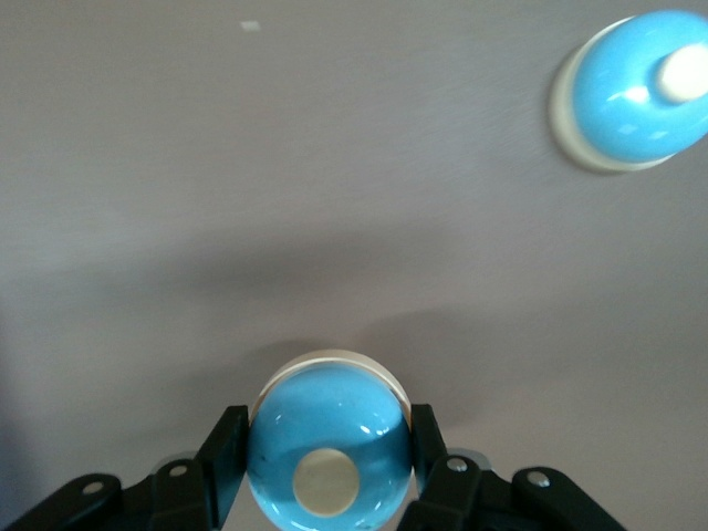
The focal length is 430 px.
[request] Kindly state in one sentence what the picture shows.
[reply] The picture shows a black gripper with its jaws around a shiny blue dome with a white knob, with a similar object nearby on a grey surface.
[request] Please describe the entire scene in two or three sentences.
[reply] Two glossy blue domed objects, each with a white rim and a round white knob on top, rest on a plain grey surface. One is positioned between the black jaws of a gripper at the bottom of the view, while the other is in the upper right corner. Soft shadows fall across the surface.
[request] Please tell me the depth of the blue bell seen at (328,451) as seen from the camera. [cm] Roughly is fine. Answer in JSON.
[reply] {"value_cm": 13}
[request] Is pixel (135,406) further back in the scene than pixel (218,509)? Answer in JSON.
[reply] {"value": true}
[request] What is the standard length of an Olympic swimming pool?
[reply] An Olympic swimming pool is 50 metres long.
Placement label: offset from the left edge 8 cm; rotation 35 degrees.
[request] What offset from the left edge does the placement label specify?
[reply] The label specifies an offset of 8 cm from the left edge.
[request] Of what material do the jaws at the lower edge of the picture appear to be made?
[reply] Black plastic with metal screws.
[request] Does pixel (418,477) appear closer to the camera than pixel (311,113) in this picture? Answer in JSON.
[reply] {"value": true}
